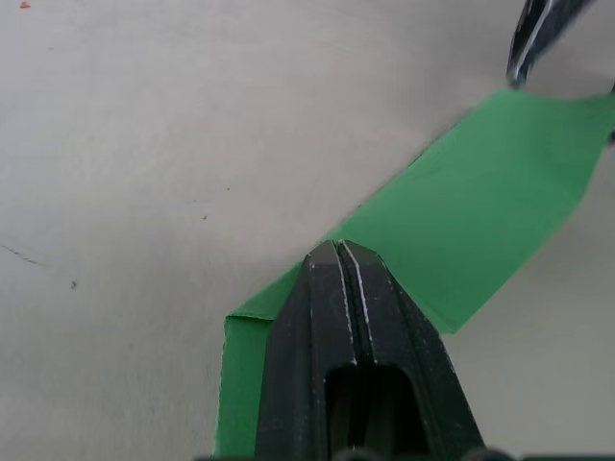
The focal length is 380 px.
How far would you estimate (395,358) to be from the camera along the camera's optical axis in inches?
2.33

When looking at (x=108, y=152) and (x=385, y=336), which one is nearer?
(x=385, y=336)

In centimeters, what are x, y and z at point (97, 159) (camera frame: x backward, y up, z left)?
(-12.0, 2.2, 6.7)

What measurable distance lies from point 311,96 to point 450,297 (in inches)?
3.34

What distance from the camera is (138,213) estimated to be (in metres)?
0.11

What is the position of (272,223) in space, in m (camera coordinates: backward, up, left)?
(-0.114, 0.002, 0.011)

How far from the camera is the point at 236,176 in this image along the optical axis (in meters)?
0.12

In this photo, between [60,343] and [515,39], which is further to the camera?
[515,39]

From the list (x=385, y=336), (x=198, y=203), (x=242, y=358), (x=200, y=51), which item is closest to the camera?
(x=385, y=336)

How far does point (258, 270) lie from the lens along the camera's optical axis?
0.345 feet

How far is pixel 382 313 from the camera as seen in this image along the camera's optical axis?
0.07 metres

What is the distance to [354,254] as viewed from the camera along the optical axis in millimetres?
81

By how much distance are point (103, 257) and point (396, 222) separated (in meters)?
0.08

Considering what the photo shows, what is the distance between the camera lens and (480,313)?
101 millimetres

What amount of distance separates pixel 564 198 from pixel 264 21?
0.13m

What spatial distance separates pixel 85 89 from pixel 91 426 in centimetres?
11.0

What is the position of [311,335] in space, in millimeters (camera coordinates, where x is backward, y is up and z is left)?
(-63, -18, -1)

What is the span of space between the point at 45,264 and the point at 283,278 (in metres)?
0.07

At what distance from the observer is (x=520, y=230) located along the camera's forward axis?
0.11 metres

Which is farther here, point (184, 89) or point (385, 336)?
point (184, 89)

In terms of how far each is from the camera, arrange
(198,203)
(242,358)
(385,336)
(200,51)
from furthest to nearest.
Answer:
(200,51)
(198,203)
(242,358)
(385,336)

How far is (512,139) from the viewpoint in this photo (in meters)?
0.13

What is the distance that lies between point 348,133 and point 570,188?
7.4cm
